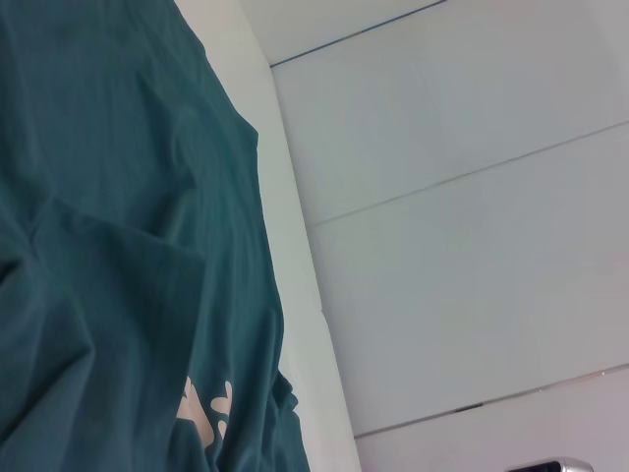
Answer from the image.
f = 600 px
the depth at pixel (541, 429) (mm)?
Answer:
870 mm
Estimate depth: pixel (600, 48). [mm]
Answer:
1090 mm
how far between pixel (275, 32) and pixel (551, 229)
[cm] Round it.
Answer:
65 cm
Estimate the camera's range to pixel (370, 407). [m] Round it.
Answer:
0.95 m
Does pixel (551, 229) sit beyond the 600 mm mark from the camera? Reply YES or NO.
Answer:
YES
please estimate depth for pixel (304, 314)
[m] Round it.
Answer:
0.84 m
